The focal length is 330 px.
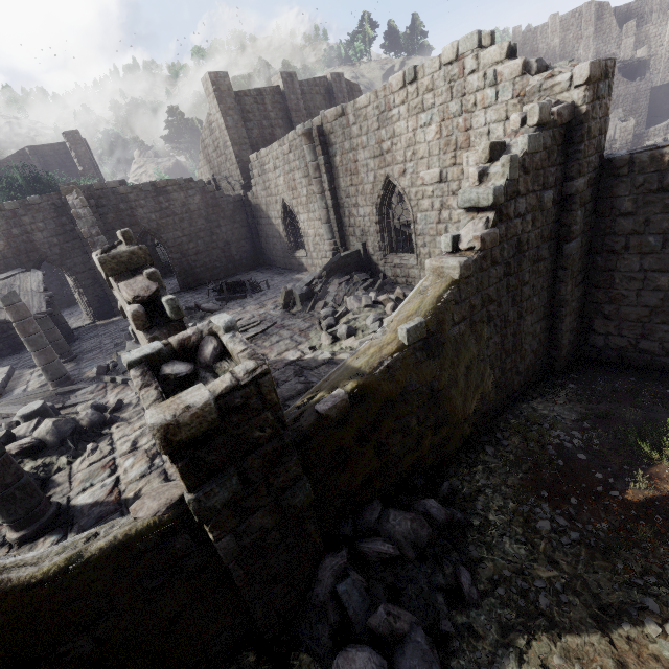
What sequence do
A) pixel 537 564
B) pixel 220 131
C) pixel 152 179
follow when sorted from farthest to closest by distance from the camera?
pixel 152 179, pixel 220 131, pixel 537 564

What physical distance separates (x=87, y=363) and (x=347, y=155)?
523 inches

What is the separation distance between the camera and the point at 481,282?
7008 mm

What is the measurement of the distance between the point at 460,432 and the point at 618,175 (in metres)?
7.29

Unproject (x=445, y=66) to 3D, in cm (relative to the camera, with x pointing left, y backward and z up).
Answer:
(-307, -922, 739)

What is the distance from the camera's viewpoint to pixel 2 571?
3.42 meters

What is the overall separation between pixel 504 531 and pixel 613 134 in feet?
185

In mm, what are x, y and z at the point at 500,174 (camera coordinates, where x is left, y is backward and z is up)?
(-3347, -6758, 3242)

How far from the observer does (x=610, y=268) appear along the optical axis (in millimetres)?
8961

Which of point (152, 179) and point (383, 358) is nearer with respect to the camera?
point (383, 358)

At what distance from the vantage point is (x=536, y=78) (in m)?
7.82

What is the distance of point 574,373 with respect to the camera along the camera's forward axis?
9.72 metres

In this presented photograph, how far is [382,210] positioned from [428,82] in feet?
14.7

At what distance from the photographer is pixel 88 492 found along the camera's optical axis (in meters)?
6.35

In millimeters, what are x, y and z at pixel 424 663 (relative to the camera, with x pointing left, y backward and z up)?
(-1208, -4469, -4392)

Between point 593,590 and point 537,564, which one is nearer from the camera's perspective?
point 593,590

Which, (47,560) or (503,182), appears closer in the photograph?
(47,560)

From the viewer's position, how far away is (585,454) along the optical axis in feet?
23.8

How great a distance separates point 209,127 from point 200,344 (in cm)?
2468

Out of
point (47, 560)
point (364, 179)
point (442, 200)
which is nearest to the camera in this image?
point (47, 560)

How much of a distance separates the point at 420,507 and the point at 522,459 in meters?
2.86

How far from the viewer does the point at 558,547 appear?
568 cm

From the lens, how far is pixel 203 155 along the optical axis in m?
26.1
